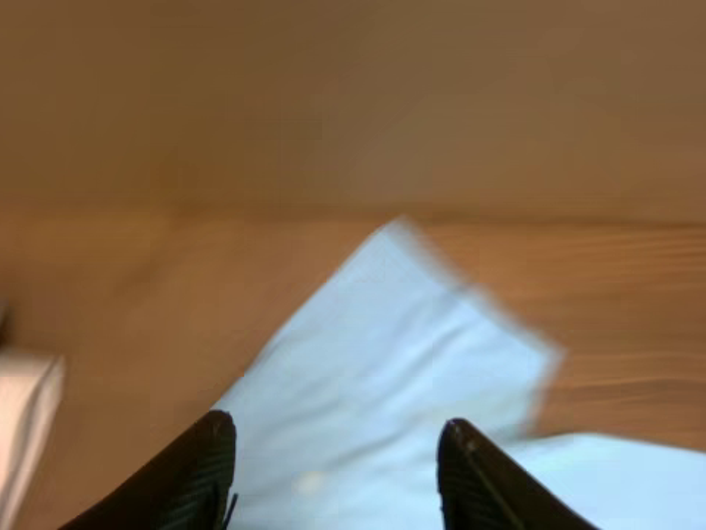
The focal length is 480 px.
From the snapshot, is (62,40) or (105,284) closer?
(62,40)

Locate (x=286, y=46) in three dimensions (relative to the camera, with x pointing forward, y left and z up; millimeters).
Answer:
(259, 37, 119)

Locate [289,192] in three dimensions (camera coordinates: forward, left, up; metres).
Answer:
(0.409, 0.055, 0.062)

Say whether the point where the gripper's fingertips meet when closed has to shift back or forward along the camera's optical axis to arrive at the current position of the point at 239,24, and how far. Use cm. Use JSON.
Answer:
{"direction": "forward", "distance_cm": 14.9}

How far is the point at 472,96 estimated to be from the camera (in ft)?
0.996

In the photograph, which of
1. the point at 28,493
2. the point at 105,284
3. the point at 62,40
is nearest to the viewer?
the point at 62,40

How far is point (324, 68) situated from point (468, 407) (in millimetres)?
287

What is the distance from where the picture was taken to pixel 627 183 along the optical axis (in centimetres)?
41.4

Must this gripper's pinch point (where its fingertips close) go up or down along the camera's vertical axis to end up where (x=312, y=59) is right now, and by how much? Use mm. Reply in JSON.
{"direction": "up", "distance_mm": 150}

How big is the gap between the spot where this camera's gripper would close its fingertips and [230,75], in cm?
24.5

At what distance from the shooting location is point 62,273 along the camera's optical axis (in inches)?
15.63

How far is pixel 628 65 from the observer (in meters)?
0.284

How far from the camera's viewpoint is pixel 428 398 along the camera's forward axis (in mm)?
399

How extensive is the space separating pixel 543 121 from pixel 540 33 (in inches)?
3.22

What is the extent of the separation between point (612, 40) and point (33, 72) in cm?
32.9

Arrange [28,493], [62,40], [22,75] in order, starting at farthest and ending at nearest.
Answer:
[28,493] → [22,75] → [62,40]

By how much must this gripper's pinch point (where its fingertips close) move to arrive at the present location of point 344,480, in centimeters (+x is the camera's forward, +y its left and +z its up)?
(27.4, 0.3, -13.3)

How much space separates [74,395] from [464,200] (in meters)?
0.361

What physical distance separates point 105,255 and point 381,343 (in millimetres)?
251

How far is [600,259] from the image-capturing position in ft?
1.528

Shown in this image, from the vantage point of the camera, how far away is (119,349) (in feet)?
1.252

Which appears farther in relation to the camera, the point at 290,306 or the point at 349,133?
the point at 290,306

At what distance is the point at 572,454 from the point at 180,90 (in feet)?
1.329

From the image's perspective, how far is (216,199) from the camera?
1.370 ft

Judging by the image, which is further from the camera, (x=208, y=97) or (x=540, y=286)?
(x=540, y=286)

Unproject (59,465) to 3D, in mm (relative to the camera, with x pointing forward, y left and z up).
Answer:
(347, 219, -150)

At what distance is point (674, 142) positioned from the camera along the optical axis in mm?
358
